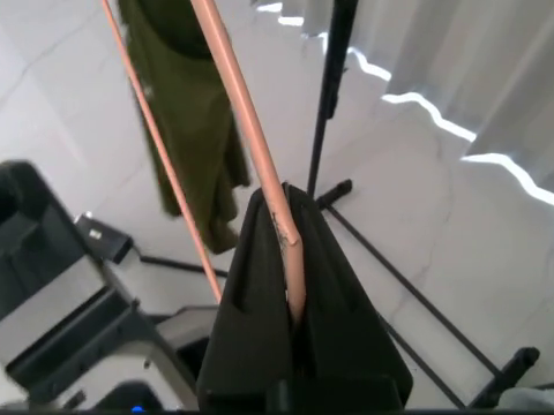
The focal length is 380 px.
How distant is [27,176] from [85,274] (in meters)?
0.184

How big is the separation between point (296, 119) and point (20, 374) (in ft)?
4.305

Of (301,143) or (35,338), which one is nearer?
(35,338)

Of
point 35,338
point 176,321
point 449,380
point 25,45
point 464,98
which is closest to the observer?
point 35,338

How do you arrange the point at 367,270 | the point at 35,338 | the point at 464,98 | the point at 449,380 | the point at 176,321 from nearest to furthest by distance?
the point at 35,338 → the point at 176,321 → the point at 449,380 → the point at 367,270 → the point at 464,98

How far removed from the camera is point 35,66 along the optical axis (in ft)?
5.343

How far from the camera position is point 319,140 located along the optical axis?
3.163 ft

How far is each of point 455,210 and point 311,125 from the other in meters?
0.613

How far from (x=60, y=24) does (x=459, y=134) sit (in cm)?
191.8

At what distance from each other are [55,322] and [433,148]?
4.595 feet

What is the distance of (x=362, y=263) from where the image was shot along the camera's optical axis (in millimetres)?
1208

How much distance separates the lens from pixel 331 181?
1.379 m

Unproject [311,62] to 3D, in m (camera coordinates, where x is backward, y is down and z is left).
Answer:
(-1.701, -0.655, -0.151)

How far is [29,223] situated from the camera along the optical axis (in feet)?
1.523

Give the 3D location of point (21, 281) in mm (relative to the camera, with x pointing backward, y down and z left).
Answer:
(-428, 91, 312)

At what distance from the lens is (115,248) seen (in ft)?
3.762

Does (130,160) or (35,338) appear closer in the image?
(35,338)

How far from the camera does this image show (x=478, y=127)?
1.414m

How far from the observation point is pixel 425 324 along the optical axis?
1.113 meters

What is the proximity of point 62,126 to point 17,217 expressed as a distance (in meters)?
1.174

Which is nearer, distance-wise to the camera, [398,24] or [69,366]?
[69,366]

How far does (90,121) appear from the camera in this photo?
1.470 m

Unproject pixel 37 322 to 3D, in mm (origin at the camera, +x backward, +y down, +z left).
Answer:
(-402, 131, 273)
